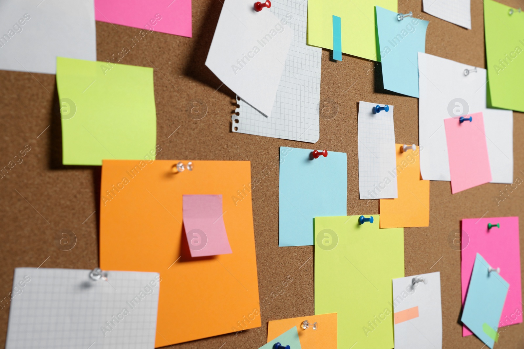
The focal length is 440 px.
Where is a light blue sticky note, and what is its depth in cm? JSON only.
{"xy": [308, 192], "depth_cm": 35.8}
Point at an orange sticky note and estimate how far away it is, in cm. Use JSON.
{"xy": [407, 194], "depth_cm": 41.0}
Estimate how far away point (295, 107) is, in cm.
35.3
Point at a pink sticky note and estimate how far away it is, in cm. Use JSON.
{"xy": [467, 152], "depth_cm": 44.9}
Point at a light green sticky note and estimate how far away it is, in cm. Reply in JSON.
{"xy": [106, 111], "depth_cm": 29.5}
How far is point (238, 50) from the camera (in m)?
0.328
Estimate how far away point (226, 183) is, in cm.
32.8
